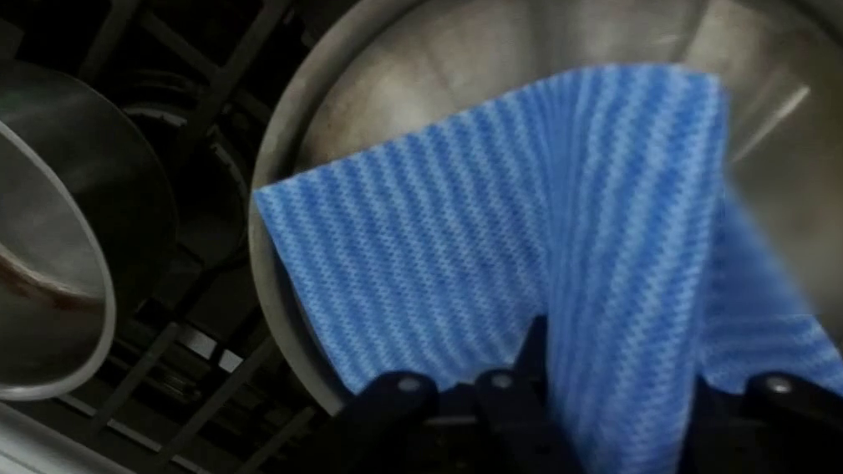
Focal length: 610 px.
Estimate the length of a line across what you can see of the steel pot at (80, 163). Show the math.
Actual size: about 15.1 cm
Edge pixels: (44, 68), (44, 399)
Size in pixels = 399 - 68 = 331 px
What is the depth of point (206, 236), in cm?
36.1
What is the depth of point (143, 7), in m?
0.277
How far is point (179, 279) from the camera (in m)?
0.367
